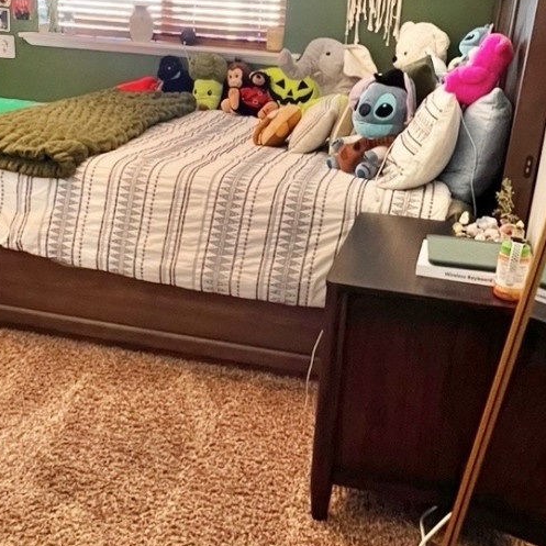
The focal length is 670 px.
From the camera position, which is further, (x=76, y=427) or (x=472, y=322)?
(x=76, y=427)

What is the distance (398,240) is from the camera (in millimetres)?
1777

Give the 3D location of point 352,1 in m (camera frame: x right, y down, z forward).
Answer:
(0.44, -1.52, 3.67)

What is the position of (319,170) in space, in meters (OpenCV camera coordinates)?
(0.17, -0.38, 2.43)

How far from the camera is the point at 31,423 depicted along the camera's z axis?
2.01 metres

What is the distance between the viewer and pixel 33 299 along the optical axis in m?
2.48

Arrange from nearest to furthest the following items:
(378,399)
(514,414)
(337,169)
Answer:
(514,414) < (378,399) < (337,169)

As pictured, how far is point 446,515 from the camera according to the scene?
162 cm

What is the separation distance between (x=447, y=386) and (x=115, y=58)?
3.27 m

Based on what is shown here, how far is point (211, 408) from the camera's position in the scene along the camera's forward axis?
2144 mm

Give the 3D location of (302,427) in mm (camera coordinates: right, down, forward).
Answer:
(89, 469, 2088)

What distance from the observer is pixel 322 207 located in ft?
7.09

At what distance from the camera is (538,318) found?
4.05 ft

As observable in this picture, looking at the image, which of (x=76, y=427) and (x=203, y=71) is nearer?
(x=76, y=427)

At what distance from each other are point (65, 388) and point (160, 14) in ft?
8.56

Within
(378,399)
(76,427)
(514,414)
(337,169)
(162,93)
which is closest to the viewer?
(514,414)

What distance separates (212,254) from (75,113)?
1018mm

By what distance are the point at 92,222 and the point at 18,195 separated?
0.98ft

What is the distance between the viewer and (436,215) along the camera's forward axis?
211cm

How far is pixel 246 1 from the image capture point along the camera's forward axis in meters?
3.80

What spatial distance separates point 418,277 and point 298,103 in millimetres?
2288

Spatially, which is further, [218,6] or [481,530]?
[218,6]

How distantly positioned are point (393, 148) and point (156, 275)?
3.06 ft
